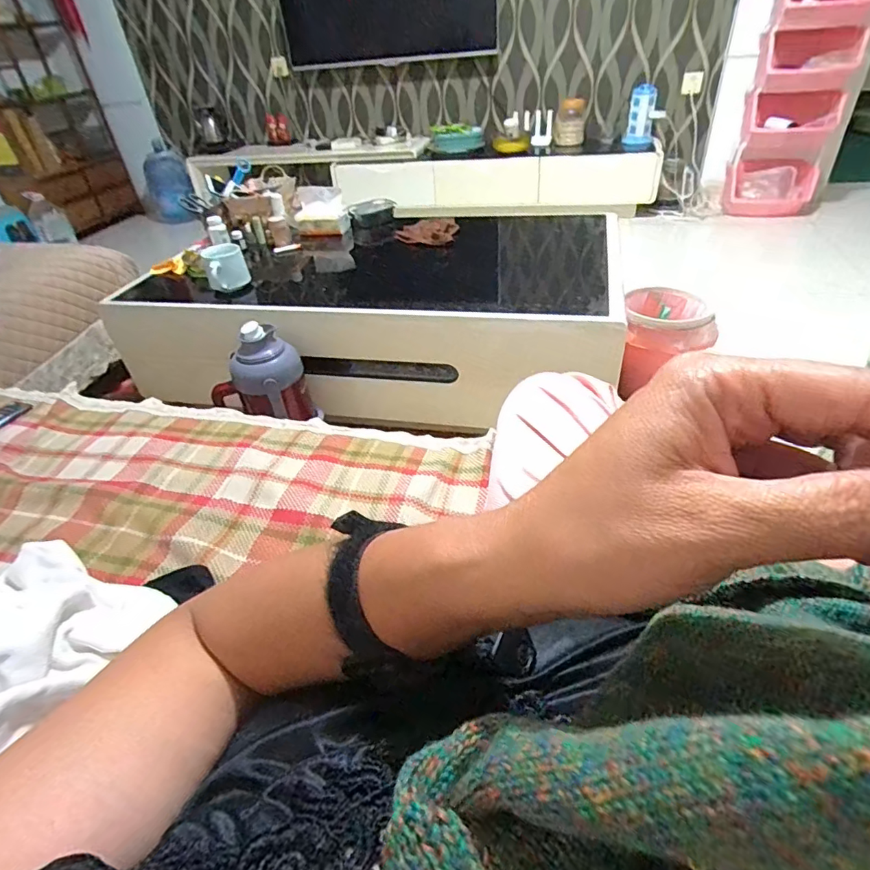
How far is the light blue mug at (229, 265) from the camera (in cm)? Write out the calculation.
Opposite edges: (218, 244), (234, 292)
True size ≈ 12.8 cm
Size in the image = √((234 − 218)² + (292 − 244)²) = 51 px
Focal length ≈ 520 px
Distance from the camera = focal length × true size / size in the image = 520 × 12.8 / 51 = 130.5 cm
